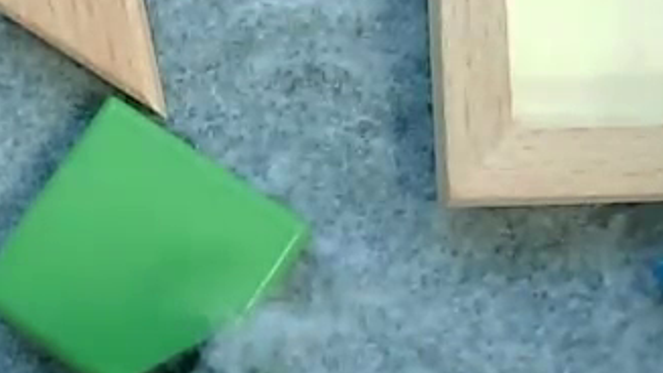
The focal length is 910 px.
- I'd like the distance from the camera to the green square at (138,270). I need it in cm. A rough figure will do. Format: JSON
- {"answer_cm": 13}
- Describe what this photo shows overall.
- A glossy green block with straight edges lies at the lower left, with the pointed corner of a light wooden piece just above it. At the upper right is part of a wood-framed object with a pale yellow panel inside. A small bit of something blue shows at the right edge.
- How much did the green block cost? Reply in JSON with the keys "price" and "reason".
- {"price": null, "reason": "The photo doesn't show what the green block cost, so I can't tell."}
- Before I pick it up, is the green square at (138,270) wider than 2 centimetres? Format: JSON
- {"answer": true}
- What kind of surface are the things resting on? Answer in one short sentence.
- They are on a mottled blue-grey surface that looks like carpet or felt.
